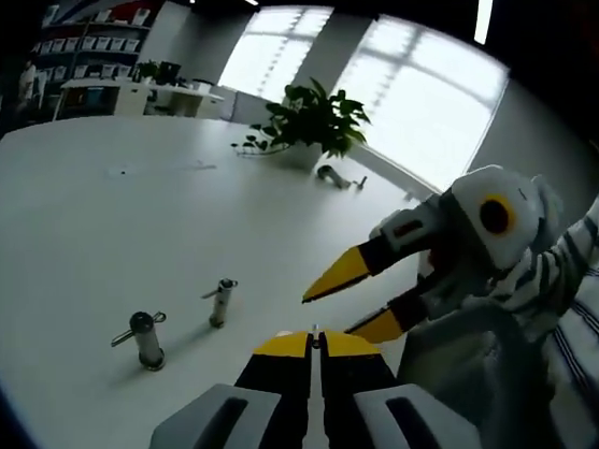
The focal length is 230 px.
which is nearer, the potted plant at pixel x=313, y=119 or the point at x=162, y=185
the point at x=162, y=185
which is nearer, the point at x=175, y=80 or the point at x=435, y=300
the point at x=435, y=300
which is nearer, the point at x=197, y=61 or the point at x=319, y=110
the point at x=319, y=110
which is nearer, the point at x=155, y=213 or the point at x=297, y=56
the point at x=155, y=213
How far apart are the point at x=162, y=185 and the potted plant at pixel x=313, y=119 in real space, point to point?
61.4 cm
Please give distance of the point at x=175, y=80 from the point at x=319, y=110.
326.4 cm
dist the point at x=435, y=300 to the point at x=297, y=56?
356.2 cm
Judging from the image, how far is the point at x=155, y=213 from the point at x=197, y=61?
546.7 cm
